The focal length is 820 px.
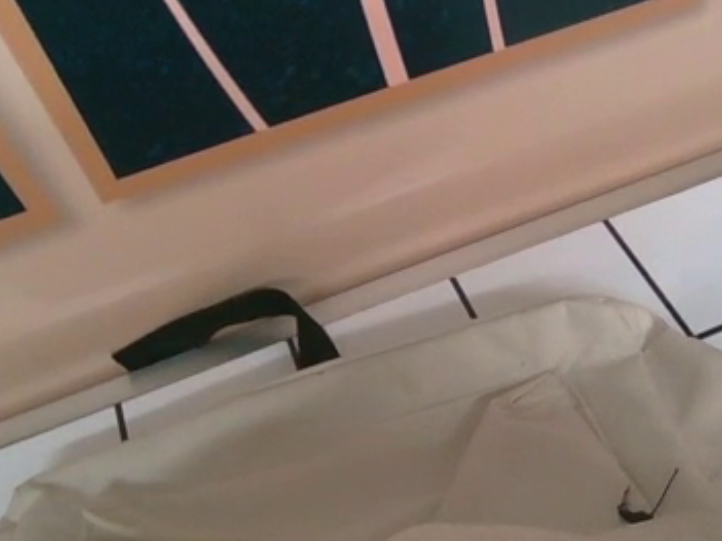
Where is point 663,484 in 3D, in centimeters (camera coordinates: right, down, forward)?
(14.1, 10.0, 36.1)

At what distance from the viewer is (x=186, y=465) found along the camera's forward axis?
1.375 feet

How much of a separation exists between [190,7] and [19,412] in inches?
10.12

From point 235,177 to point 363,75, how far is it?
0.082 m

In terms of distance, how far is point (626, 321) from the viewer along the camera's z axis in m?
0.413

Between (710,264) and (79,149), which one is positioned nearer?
(79,149)

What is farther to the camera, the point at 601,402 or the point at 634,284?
the point at 634,284

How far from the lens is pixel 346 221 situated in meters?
0.470

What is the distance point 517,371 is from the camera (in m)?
0.416

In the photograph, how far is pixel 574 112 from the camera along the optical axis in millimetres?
467

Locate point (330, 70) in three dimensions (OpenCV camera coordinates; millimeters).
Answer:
(-13, -94, 398)

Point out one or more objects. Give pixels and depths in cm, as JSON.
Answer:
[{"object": "student bag", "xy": [412, 459], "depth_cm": 40.2}]

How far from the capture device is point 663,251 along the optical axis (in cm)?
45.9

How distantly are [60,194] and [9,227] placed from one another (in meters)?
0.030

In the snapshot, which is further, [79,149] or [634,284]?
[634,284]

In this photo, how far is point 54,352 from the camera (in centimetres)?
46.7

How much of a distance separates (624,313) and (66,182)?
0.281m

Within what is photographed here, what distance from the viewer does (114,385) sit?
0.469m
